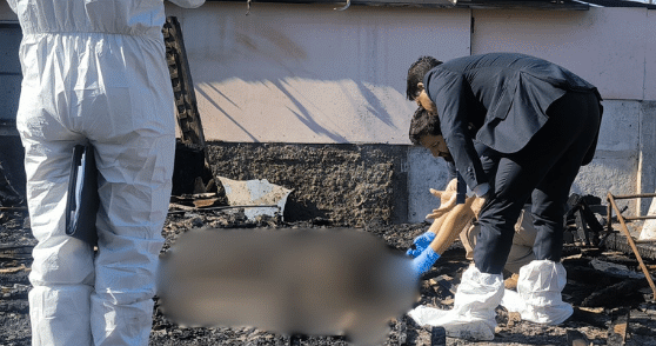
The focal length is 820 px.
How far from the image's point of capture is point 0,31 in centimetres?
997

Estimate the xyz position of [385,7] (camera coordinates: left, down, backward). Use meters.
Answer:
(-0.65, -1.87, -9.21)

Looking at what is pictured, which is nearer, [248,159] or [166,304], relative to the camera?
[166,304]

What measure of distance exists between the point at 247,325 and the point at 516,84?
167 centimetres

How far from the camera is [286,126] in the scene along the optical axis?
9652 mm

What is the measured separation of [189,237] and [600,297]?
2.52 meters

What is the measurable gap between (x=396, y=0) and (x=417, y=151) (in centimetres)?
172

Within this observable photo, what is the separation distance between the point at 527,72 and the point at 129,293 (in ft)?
6.51

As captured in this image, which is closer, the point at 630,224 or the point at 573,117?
the point at 573,117

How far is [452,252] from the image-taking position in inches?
197

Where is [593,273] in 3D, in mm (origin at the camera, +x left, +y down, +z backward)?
(-1501, 572, -4511)

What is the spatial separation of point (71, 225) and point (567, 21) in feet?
24.7

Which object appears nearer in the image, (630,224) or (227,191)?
(630,224)

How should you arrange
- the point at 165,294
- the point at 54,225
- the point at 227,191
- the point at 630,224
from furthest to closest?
1. the point at 227,191
2. the point at 630,224
3. the point at 165,294
4. the point at 54,225

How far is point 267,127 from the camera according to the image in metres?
9.69

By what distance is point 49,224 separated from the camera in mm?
2710

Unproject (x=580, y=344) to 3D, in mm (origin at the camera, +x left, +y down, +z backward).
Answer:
(-1022, 695, -3243)

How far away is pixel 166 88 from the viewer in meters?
2.80

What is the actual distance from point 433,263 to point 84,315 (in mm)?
2087

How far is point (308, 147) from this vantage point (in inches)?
379

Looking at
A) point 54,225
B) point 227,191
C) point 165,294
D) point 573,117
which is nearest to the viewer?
point 54,225

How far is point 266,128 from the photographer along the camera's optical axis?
9.70 meters

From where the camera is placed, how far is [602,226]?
5.13 metres
